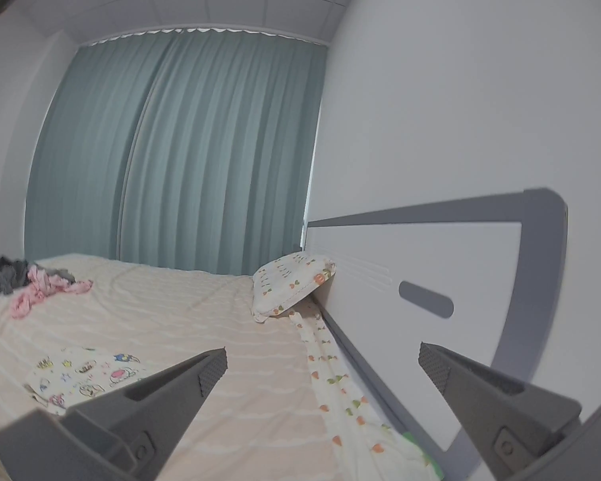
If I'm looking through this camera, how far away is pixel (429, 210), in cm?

36.2 centimetres

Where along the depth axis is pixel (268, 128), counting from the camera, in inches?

70.0 inches

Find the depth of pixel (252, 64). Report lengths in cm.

168.6 centimetres

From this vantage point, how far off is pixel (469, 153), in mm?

268 millimetres

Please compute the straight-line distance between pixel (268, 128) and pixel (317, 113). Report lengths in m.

0.507 metres

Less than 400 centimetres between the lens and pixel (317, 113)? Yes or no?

yes

